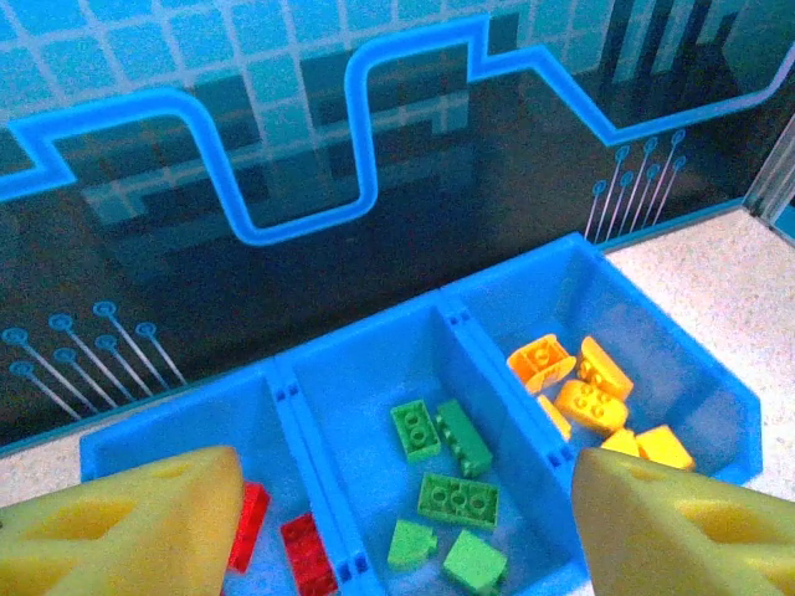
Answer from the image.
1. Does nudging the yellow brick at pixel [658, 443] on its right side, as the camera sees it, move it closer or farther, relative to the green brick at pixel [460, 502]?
Closer.
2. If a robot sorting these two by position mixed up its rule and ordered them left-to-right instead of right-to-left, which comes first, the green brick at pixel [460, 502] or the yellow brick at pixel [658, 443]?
The green brick.
